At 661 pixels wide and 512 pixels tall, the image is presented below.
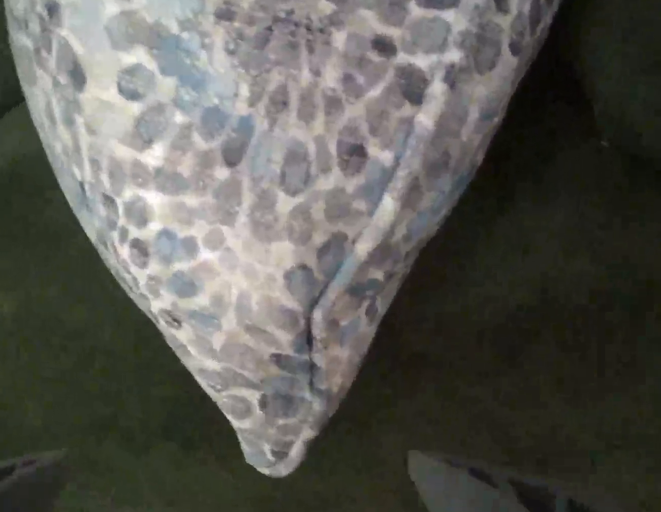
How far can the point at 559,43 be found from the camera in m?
0.223

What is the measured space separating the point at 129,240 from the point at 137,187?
0.020m

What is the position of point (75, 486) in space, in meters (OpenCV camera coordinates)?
(-0.170, 0.155, 0.292)

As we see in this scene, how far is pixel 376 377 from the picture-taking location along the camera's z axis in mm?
247

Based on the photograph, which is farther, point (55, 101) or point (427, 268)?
point (427, 268)

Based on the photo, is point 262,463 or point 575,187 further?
point 575,187

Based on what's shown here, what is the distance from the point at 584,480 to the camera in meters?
0.228

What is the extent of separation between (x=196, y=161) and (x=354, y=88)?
0.045 metres

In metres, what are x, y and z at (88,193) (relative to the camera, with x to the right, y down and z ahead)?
(-0.080, -0.023, 0.158)

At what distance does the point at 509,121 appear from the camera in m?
0.270

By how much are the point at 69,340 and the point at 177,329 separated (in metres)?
0.220

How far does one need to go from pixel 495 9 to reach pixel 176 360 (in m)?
0.247

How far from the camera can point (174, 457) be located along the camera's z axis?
0.278 m

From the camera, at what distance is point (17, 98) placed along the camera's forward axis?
631 mm

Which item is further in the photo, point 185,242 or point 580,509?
point 185,242

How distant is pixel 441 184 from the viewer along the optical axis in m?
0.151

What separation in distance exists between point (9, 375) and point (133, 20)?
1.080ft

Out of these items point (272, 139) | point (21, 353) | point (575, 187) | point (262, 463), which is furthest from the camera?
point (21, 353)

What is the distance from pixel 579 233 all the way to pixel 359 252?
14.1 cm

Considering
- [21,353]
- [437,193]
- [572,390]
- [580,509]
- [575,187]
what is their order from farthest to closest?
[21,353] > [575,187] > [572,390] > [437,193] > [580,509]

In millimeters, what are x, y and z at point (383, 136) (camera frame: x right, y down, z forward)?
(14, -31, 135)

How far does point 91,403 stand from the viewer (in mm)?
303

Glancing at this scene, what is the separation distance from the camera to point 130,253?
155 mm
